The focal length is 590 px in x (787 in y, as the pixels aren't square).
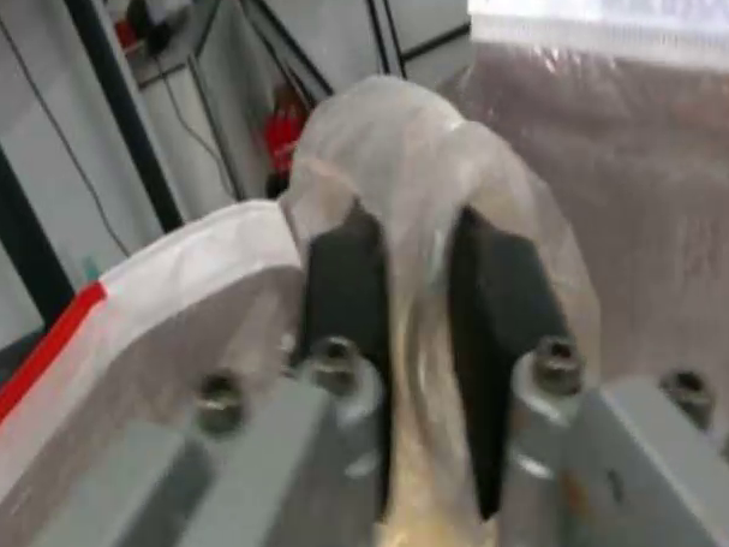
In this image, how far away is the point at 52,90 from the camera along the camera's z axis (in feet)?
3.780

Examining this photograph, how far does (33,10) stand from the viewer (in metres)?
1.140

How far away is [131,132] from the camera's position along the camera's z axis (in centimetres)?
133.9

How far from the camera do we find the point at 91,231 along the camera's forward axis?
119.5 cm

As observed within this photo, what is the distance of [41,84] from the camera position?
3.681ft

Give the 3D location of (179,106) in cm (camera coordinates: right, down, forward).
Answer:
(-56.2, -38.1, 175.1)

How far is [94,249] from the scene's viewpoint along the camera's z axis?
1188mm

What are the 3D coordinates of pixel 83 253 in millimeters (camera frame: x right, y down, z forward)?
(-556, -31, 1150)

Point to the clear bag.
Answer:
[419,142]

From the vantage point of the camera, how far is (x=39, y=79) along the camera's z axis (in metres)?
1.117

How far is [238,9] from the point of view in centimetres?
265.4
